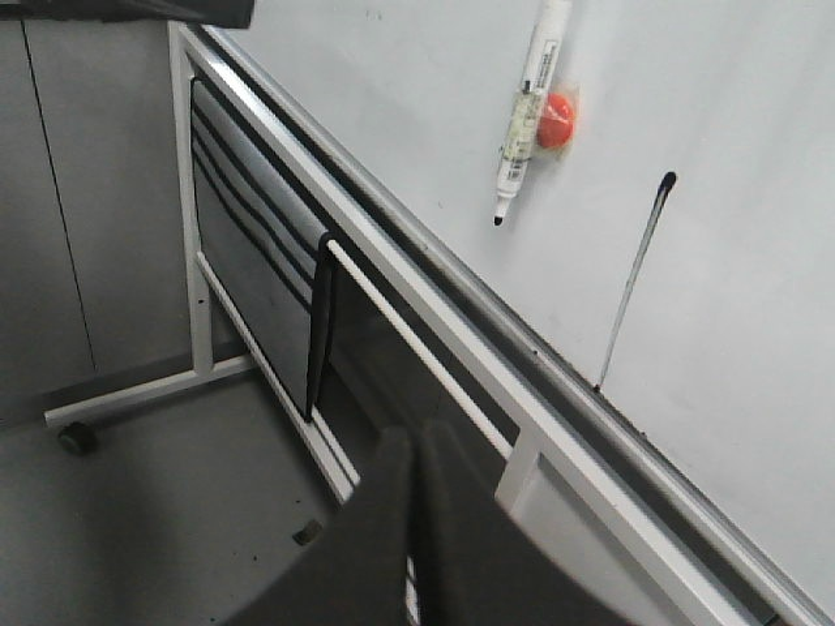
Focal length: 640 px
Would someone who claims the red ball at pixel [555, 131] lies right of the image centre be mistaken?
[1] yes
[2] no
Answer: [2]
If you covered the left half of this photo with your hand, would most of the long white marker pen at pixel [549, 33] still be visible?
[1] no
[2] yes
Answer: [2]
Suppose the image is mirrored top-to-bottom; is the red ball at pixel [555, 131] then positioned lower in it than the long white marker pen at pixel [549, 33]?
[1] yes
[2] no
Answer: [2]
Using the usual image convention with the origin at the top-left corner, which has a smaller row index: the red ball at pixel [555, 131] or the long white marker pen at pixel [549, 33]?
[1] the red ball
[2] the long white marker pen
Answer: [2]
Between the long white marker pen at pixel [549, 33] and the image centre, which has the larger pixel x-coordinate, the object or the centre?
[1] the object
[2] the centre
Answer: [1]
